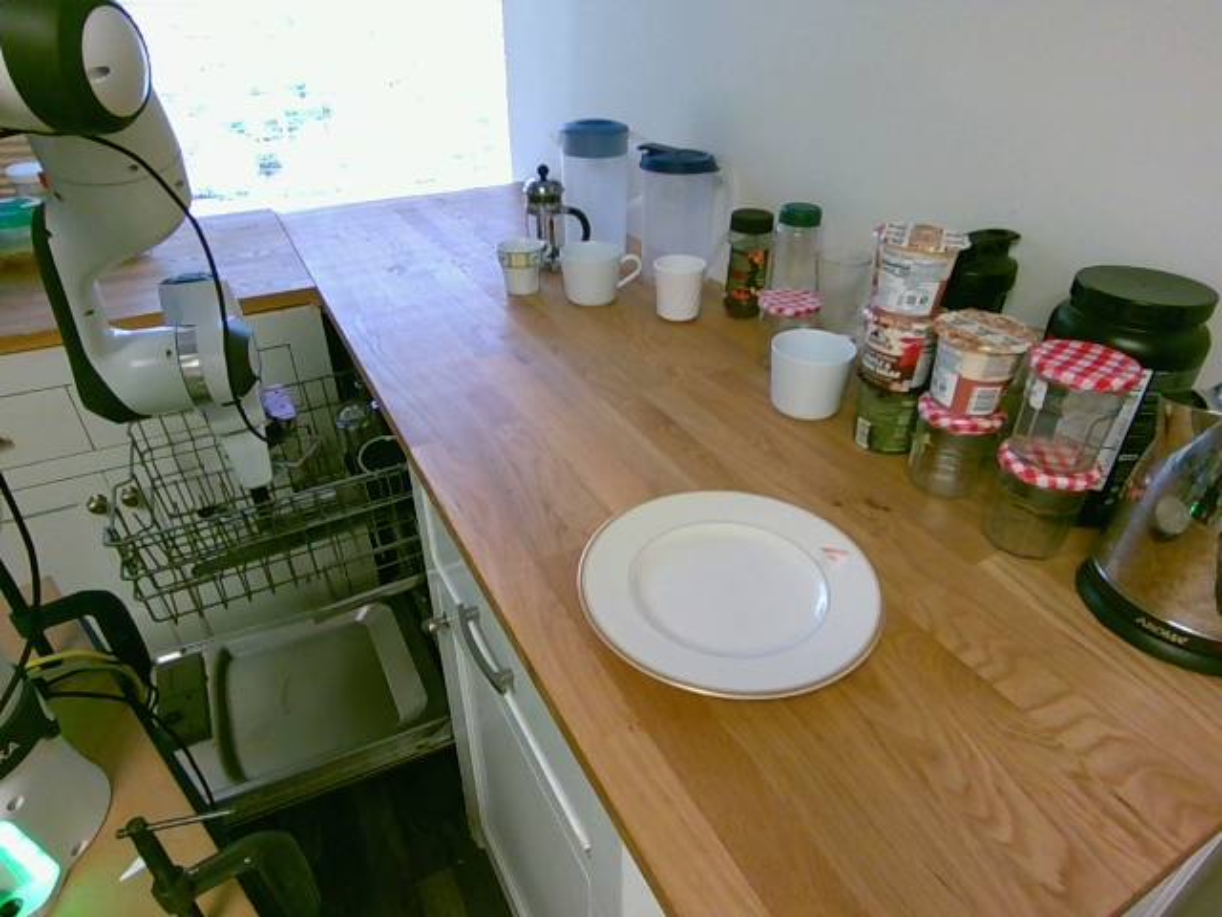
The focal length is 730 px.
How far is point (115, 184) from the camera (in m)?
0.627
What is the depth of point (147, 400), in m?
0.807
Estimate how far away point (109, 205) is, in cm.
63.8
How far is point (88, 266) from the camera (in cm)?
68.7
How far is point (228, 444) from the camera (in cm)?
90.8
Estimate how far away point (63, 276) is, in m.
0.692
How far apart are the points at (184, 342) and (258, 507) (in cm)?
31.5
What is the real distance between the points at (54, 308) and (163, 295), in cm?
14.9
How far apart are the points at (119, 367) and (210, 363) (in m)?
0.089
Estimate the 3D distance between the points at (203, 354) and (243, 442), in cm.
14.2
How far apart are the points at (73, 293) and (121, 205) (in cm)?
13.1
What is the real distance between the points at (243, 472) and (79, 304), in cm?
27.0
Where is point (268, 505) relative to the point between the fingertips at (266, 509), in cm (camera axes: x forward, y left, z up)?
-1.1, -0.8, 0.6
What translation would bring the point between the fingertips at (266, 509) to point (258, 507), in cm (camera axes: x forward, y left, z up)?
-1.8, 0.3, 0.4
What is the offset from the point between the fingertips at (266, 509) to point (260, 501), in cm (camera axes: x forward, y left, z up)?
-2.2, -0.2, 1.2
